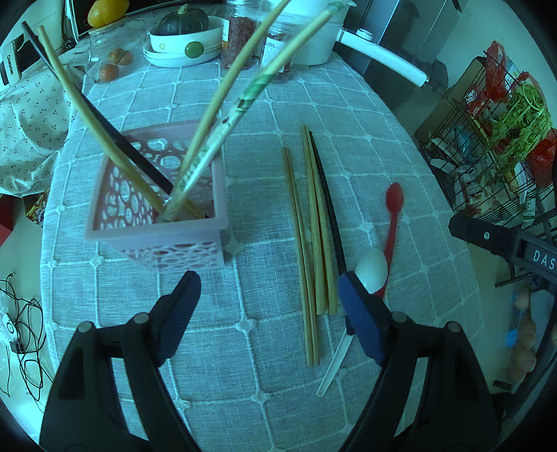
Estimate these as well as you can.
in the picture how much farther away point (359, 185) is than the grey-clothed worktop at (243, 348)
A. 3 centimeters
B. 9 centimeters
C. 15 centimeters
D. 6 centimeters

B

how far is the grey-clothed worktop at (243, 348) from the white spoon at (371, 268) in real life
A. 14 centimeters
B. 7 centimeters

A

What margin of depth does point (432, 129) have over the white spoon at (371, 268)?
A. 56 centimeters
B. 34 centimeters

A

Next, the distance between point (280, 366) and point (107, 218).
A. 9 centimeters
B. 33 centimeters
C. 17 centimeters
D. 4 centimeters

C

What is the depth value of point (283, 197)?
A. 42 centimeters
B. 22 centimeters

B

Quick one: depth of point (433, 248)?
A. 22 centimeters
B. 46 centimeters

A

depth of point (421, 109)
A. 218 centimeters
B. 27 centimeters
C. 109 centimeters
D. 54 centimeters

C

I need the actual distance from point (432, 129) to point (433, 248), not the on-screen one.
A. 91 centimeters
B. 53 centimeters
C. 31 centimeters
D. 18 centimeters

A

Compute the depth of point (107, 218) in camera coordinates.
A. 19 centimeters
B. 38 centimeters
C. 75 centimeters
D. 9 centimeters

D

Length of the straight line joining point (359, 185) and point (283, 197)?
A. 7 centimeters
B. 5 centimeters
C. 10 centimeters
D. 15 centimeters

C

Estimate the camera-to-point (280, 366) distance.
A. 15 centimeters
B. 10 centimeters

A

